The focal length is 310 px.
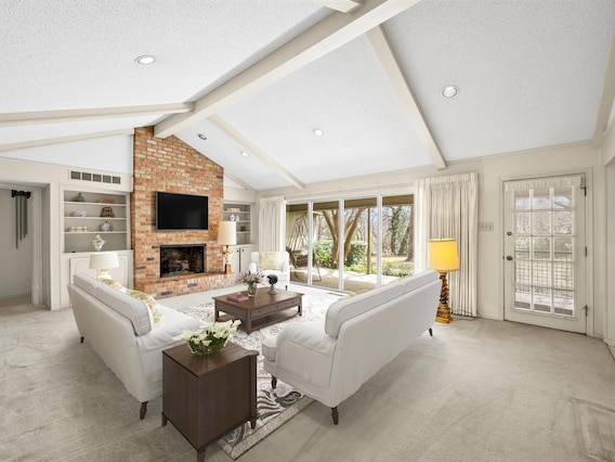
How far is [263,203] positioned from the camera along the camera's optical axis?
25.7 feet

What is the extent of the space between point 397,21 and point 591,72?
75.6 inches

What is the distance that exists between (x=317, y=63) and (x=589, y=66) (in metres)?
2.59

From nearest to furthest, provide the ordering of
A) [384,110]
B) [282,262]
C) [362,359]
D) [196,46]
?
[362,359]
[196,46]
[384,110]
[282,262]

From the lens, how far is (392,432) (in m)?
2.05

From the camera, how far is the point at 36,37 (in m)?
1.97

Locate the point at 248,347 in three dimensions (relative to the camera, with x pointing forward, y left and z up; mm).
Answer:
(3363, 655, -1279)

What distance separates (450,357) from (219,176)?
5854 mm

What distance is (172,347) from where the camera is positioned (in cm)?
217

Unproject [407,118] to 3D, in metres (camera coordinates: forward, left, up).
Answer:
(4.20, -1.33, 1.50)

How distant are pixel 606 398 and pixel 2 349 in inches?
225

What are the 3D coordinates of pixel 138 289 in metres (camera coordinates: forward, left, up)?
(5.61, 3.17, -1.08)

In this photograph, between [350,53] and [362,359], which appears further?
[350,53]

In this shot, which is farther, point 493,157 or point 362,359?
point 493,157

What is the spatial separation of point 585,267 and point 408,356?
2.72 metres

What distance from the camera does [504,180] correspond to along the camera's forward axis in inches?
180

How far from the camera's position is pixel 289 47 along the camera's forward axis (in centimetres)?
310

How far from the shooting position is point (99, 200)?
5905mm

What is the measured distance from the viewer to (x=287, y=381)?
2.37 metres

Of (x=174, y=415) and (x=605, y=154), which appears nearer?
(x=174, y=415)

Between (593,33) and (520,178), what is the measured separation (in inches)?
83.0

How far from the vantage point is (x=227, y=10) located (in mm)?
2331

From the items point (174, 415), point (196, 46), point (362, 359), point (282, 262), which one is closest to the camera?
point (174, 415)
